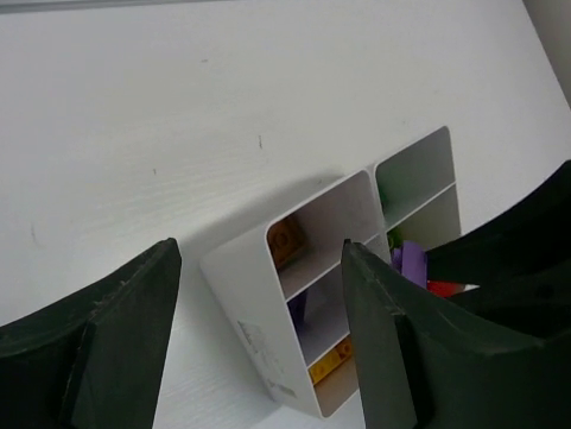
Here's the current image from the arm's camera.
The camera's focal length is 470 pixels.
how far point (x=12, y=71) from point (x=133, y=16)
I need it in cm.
11

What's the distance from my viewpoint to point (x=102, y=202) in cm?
36

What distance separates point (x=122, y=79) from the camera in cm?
39

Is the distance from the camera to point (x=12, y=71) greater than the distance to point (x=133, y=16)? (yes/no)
No

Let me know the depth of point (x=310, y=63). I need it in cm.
49

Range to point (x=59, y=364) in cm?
7

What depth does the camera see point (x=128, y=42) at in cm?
40

